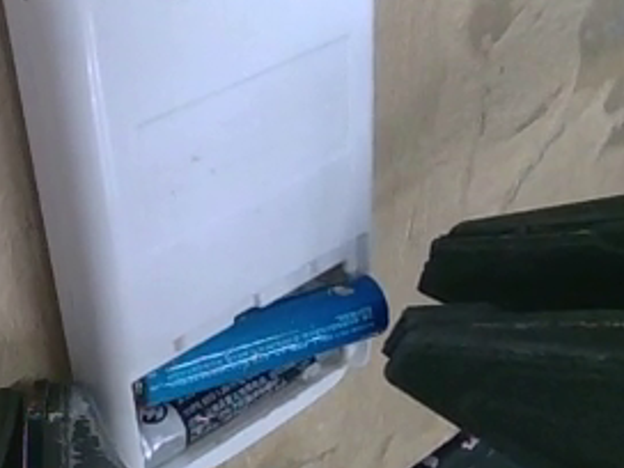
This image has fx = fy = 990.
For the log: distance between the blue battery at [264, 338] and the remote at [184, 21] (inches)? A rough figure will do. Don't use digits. two inches
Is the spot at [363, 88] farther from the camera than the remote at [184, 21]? yes
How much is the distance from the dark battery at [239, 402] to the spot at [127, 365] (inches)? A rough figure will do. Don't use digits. one inch
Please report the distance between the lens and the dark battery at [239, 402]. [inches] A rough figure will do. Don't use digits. six inches
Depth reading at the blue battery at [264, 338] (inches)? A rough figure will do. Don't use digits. six inches
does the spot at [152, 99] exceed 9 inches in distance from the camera no
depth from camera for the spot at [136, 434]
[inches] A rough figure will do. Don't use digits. six inches
